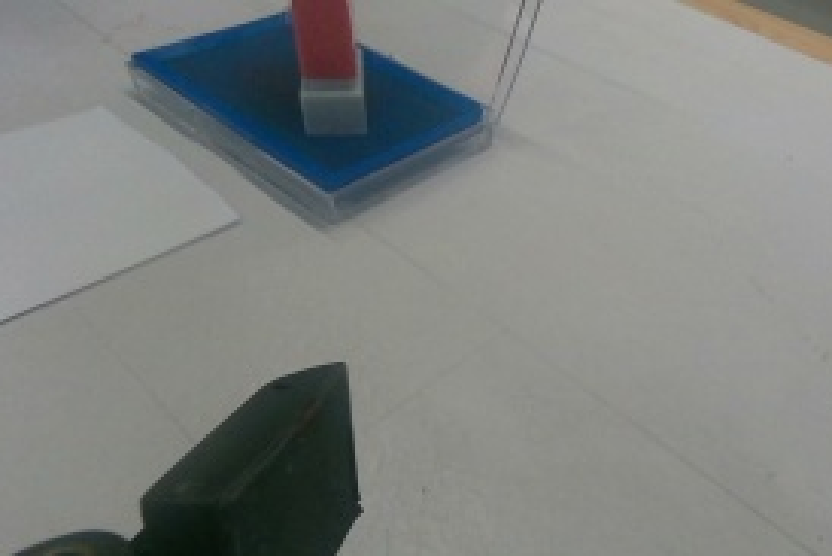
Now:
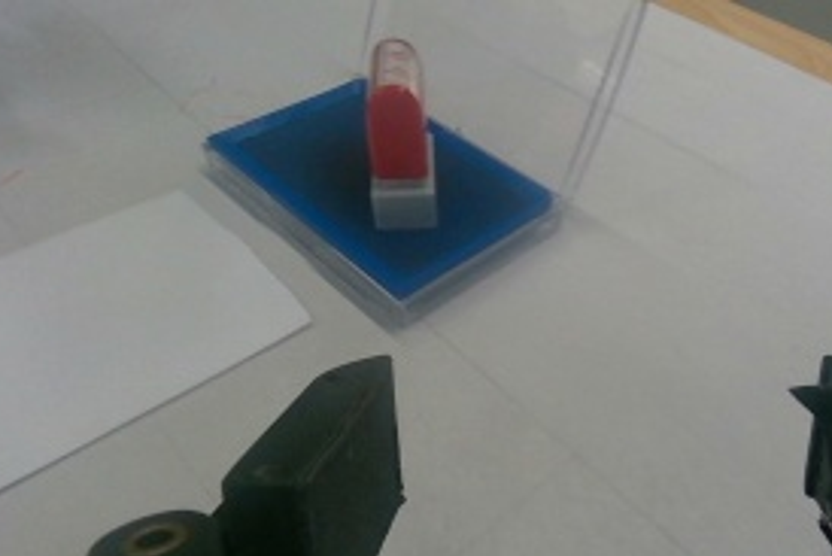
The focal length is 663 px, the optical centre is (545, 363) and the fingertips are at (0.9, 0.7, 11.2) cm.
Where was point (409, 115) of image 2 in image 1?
[337, 19]
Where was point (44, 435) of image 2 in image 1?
out of view
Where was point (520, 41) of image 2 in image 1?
out of view
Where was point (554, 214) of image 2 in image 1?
[485, 126]
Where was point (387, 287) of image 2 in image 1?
[316, 182]
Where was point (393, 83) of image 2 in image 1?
out of view
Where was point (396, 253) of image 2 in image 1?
[325, 152]
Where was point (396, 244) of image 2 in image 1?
[326, 145]
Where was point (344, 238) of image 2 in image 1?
[272, 140]
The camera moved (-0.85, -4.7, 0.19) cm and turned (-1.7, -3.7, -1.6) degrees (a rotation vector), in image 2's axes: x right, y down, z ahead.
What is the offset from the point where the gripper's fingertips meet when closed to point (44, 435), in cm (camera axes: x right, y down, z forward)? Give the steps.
Same point in image 1: out of view, so can't triangulate
Depth by eye ≈ 20.4 cm
Right of the camera ≈ -15.6 cm
Down from the camera ≈ 2.3 cm
From the fingertips = (right, down, depth) - fingertips = (-15.6, 2.3, 20.4) - (0.9, 0.7, 11.2) = (-16.5, 1.6, 9.2) cm
Is that point where the fingertips would close? no
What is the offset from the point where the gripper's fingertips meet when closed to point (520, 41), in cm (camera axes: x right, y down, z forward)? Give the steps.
Same point in image 1: out of view, so can't triangulate
Depth by eye ≈ 29.0 cm
Right of the camera = (x - centre x) * depth / focal length = (520 - 545) * 29.0 / 663 = -1.1 cm
Down from the camera = (y - centre y) * depth / focal length = (41 - 363) * 29.0 / 663 = -14.1 cm
From the fingertips = (right, down, depth) - fingertips = (-1.1, -14.1, 29.0) - (0.9, 0.7, 11.2) = (-2.0, -14.8, 17.8) cm
Is that point where the fingertips would close? no
